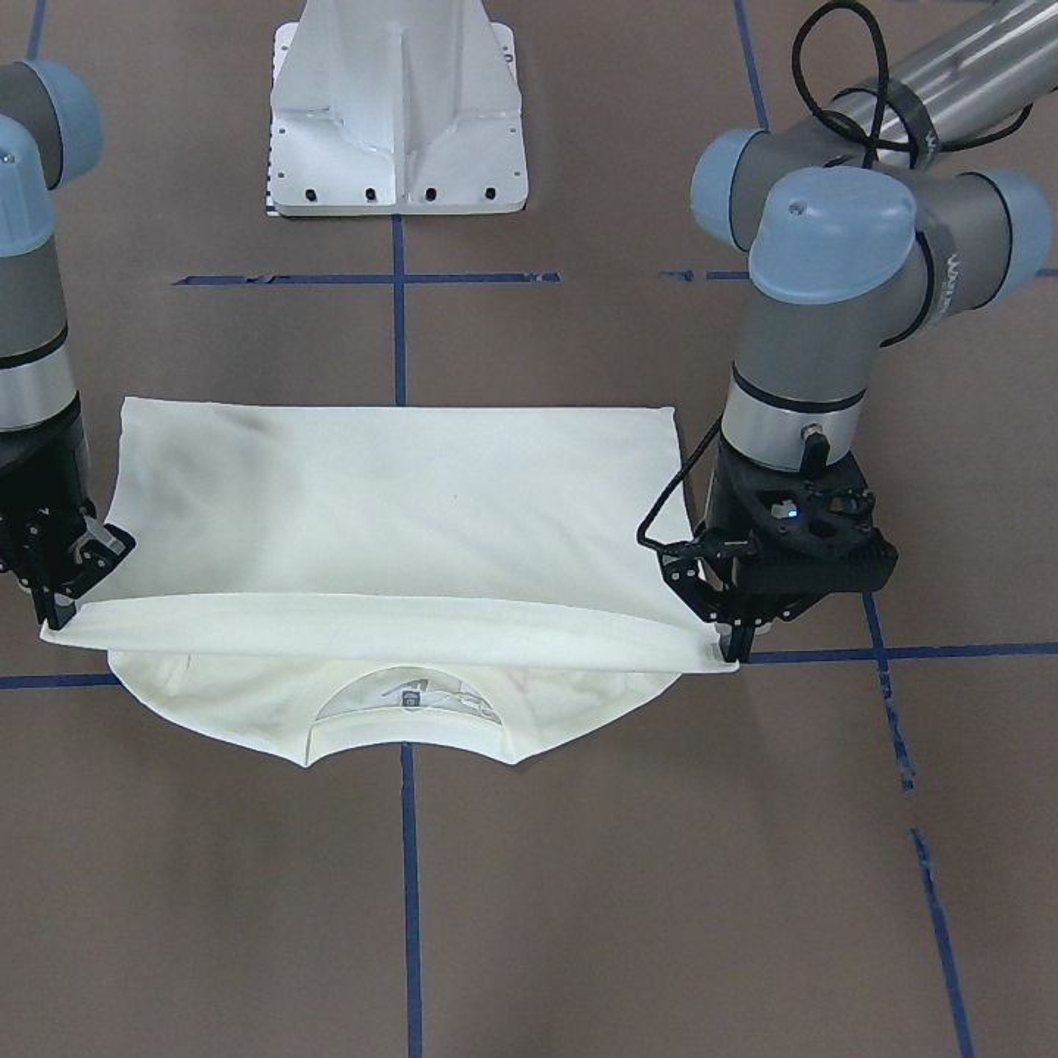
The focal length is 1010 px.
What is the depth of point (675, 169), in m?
1.07
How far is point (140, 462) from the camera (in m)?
0.86
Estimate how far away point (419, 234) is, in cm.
102.0
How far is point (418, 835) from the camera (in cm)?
77.9
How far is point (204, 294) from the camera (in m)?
0.97
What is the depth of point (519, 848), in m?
0.78
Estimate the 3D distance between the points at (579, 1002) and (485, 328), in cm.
59.3
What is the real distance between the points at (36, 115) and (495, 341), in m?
0.46
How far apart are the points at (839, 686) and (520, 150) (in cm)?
62.5
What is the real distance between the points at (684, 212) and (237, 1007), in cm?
84.5
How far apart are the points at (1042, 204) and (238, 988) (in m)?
0.72
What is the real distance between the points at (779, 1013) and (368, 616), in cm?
41.5
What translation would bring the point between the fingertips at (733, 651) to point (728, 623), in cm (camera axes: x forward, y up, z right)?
-2.8, 2.2, -1.1
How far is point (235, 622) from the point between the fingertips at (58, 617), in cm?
12.1
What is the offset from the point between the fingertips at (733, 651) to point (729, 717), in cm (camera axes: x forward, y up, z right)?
10.3, -6.6, 2.3
